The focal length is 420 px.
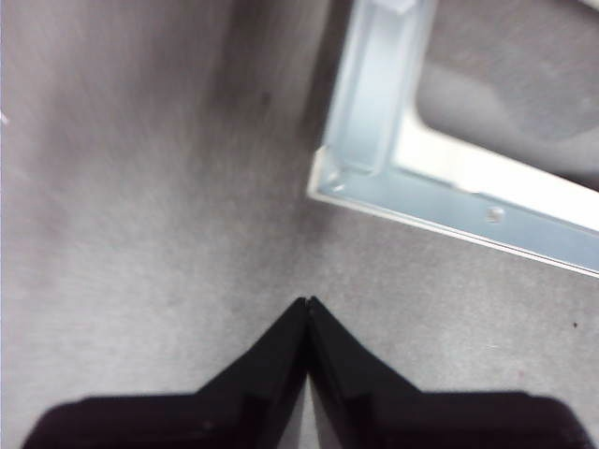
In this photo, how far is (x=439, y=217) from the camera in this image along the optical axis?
178 millimetres

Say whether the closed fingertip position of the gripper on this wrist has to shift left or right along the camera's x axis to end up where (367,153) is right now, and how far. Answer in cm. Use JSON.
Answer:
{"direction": "right", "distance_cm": 2.3}

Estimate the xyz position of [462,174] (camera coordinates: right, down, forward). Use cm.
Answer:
(6.6, -2.2, 18.1)

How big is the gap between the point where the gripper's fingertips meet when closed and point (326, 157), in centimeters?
6.9

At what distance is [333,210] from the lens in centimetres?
20.8

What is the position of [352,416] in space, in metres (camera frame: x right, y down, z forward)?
(0.007, 0.030, 0.067)

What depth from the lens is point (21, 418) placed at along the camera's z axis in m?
0.170

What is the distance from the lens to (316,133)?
202 millimetres

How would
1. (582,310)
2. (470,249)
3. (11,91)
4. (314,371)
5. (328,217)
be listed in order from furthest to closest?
(582,310) → (470,249) → (328,217) → (11,91) → (314,371)

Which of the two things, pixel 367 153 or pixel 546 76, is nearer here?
pixel 367 153

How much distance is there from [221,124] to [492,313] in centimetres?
18.3

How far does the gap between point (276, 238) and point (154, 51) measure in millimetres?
94

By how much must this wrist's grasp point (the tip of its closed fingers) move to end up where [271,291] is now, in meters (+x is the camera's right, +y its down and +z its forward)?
(-0.017, 0.002, 0.078)

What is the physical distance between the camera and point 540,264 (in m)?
0.255

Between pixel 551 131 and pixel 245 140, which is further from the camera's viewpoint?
pixel 551 131

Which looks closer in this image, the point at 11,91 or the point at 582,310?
the point at 11,91

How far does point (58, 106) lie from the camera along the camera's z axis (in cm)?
16.7

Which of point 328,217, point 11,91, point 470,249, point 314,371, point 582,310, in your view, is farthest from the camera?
point 582,310

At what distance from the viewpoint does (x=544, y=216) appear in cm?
20.2

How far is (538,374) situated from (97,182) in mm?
268

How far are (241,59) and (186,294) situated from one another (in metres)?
0.106

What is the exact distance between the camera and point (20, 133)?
163 millimetres

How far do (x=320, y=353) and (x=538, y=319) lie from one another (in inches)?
8.44

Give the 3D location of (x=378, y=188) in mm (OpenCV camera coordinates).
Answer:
(29, -15, 168)

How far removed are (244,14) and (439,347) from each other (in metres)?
0.195

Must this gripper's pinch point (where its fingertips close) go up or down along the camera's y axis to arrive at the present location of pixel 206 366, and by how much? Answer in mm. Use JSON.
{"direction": "down", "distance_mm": 34}

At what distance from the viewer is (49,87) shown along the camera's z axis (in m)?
0.165
